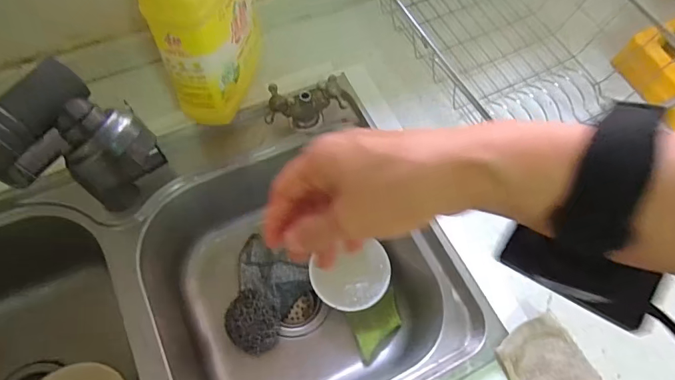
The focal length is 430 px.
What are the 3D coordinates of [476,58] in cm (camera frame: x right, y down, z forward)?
(19.5, -18.4, 60.7)

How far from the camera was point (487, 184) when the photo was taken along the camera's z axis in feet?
0.57

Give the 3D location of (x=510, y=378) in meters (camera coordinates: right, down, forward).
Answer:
(0.175, 0.190, 0.437)

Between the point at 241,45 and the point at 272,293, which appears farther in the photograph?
the point at 272,293

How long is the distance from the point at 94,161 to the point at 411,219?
0.18 meters

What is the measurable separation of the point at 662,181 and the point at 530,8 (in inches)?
23.42

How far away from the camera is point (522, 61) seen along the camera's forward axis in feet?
2.00

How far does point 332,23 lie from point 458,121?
221 millimetres

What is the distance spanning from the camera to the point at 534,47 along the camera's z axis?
2.038 ft

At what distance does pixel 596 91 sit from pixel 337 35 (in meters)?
0.36

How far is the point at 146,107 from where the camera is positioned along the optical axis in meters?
0.55

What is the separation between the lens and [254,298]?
56.7cm

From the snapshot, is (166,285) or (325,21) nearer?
(166,285)

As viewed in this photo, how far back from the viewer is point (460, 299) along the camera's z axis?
0.48 m

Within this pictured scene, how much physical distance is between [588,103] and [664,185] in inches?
19.75

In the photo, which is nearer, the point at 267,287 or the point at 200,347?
the point at 200,347

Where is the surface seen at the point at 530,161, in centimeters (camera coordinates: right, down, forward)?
(7.4, -1.1, 16.5)

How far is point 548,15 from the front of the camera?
640 millimetres

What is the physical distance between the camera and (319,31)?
599 millimetres

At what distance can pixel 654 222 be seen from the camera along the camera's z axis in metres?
0.15

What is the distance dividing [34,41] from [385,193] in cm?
52.1

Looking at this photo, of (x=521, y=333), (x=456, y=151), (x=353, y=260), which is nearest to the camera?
(x=456, y=151)

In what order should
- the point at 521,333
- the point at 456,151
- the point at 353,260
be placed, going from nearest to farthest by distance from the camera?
the point at 456,151
the point at 521,333
the point at 353,260
